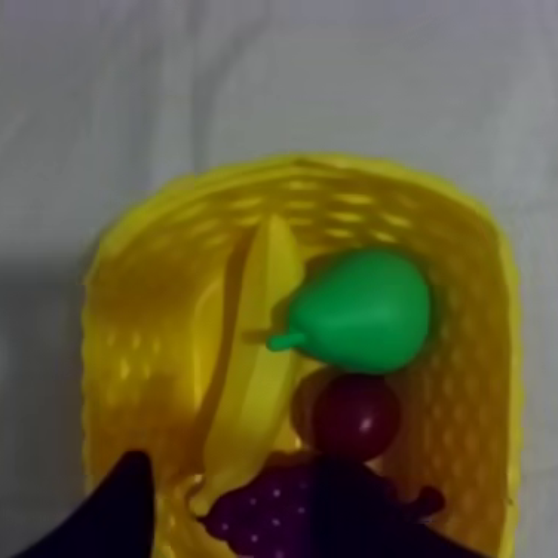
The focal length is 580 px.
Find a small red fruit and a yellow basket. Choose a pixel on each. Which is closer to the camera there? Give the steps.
Small red fruit: pixel (356, 417), depth ≈ 28.2 cm
Yellow basket: pixel (468, 297), depth ≈ 25.5 cm
Compare the depths: 25.5 < 28.2
Closer to the camera: yellow basket
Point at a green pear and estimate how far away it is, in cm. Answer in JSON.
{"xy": [365, 309], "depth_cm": 27.0}
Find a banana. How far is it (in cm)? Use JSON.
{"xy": [254, 349], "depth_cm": 30.0}
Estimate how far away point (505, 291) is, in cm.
22.6
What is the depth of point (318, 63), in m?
0.34
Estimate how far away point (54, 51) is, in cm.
37.0
